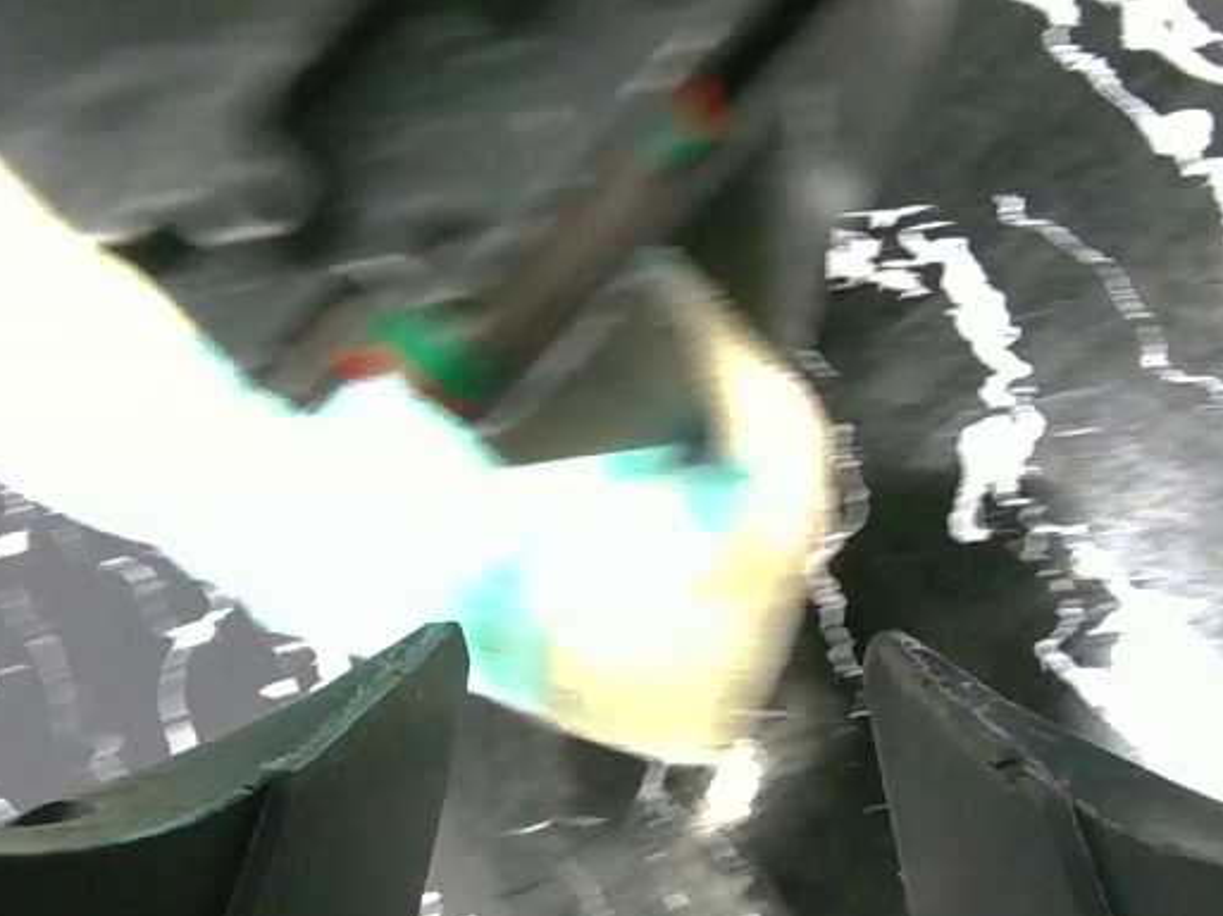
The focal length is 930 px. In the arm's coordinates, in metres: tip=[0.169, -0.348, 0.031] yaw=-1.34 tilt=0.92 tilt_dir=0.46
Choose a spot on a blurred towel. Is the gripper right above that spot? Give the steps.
Blurred towel: at (625, 604)
Going straight down, the gripper lands at: (663, 661)
Error right in the picture: about -0.005 m
Error up in the picture: about 0.009 m
Picture right, in the arm's axes = (cos(yaw), sin(yaw)) = (cos(-1.34), sin(-1.34)) = (0.229, -0.973)
Picture up, in the arm's axes = (-sin(yaw), cos(yaw)) = (0.973, 0.229)
Move = error right * picture right + error up * picture up = -0.005 * (0.229, -0.973) + 0.009 * (0.973, 0.229) = (0.008, 0.007) m
New position = tip + move = (0.169, -0.348) + (0.008, 0.007) = (0.177, -0.341) m
Length of the move = sqrt(0.008^2 + 0.007^2) = 0.011 m
Lined up (within 0.02 m)? 0.011 < 0.02, so yes
